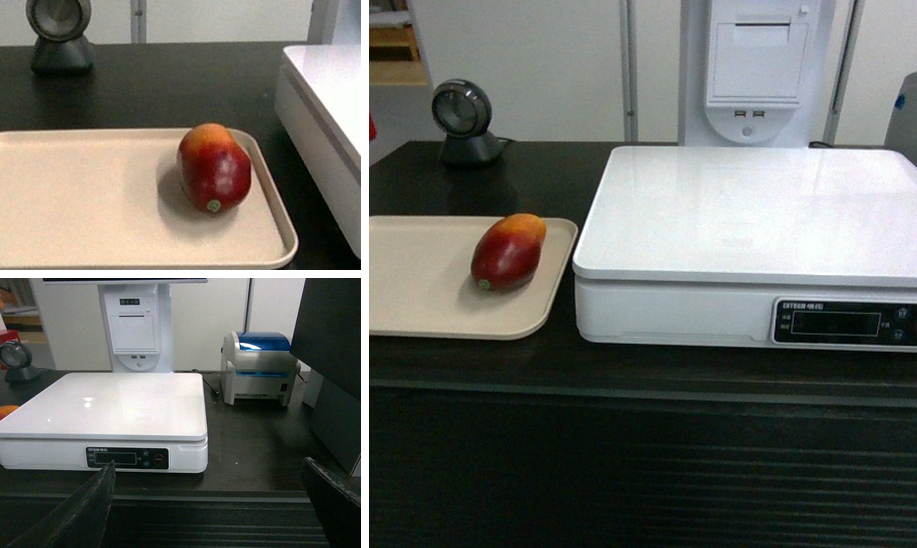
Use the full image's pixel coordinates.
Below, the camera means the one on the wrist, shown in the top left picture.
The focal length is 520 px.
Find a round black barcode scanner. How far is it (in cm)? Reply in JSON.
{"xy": [61, 22], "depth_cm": 73.5}
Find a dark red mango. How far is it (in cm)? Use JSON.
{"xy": [215, 168], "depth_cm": 43.0}
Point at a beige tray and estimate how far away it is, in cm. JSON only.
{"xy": [64, 208], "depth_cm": 47.3}
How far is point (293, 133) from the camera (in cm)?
52.9
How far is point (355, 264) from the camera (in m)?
0.400
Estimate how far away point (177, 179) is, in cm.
50.5
